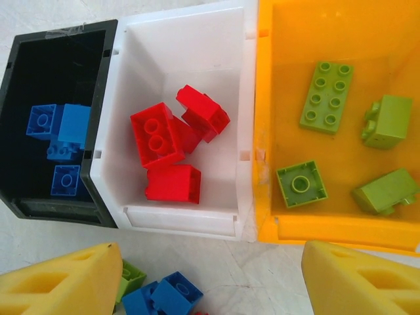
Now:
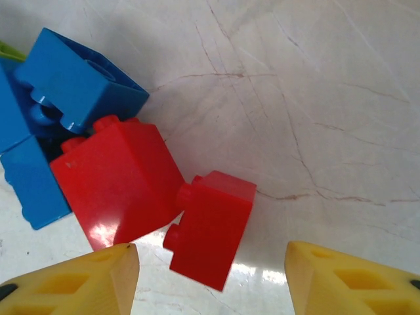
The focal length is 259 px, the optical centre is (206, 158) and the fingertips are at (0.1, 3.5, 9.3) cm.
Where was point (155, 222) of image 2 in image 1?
out of view
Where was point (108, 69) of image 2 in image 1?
[184, 284]
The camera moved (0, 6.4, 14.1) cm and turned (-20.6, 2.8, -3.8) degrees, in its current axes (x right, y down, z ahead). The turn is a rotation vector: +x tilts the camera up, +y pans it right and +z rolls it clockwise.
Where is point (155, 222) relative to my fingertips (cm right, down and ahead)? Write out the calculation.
Match in image 1: out of view, so can't triangulate
Depth by eye ≈ 8.5 cm
Right of the camera = (x − centre x) × depth ÷ focal length = (155 − 206) × 8.5 ÷ 259 = -1.7 cm
Down from the camera = (y − centre y) × depth ÷ focal length = (222 − 158) × 8.5 ÷ 259 = 2.1 cm
Offset = (right, down, depth) − fingertips = (-1.7, 2.1, 8.5) − (0.1, 3.5, 9.3) = (-1.8, -1.4, -0.8) cm
Between the fingers? maybe
